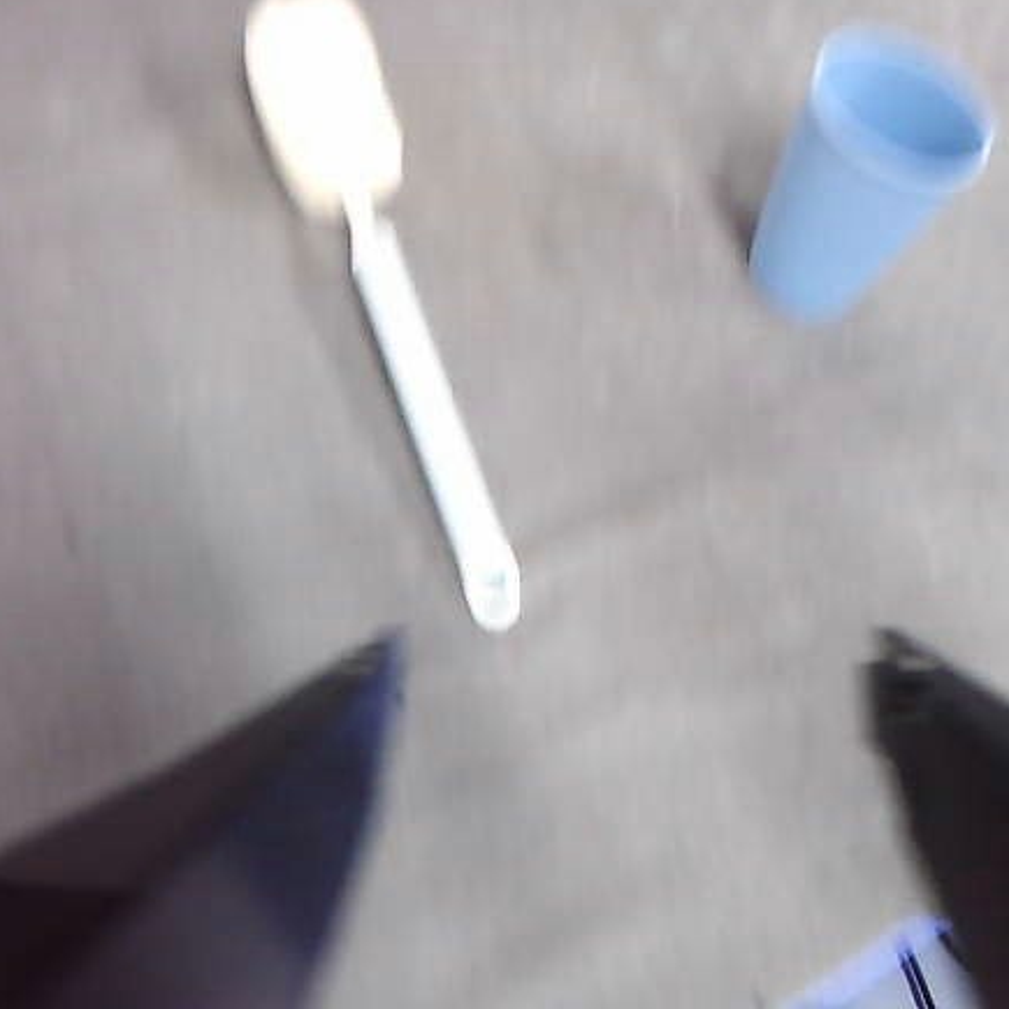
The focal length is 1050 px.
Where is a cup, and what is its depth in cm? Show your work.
Location: (894, 128)
Endpoints: (784, 153), (936, 209)
Size in the image = sqrt((936 - 784)^2 + (209 - 153)^2) = 162 px
Actual size: about 7.0 cm
Depth = focal length * actual size / size in the image = 1050 * 7.0 / 162 = 45.4 cm
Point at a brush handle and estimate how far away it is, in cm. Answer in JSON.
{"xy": [411, 358], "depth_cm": 42.3}
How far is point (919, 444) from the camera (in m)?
0.500
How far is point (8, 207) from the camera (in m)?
0.427
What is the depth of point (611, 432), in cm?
45.2
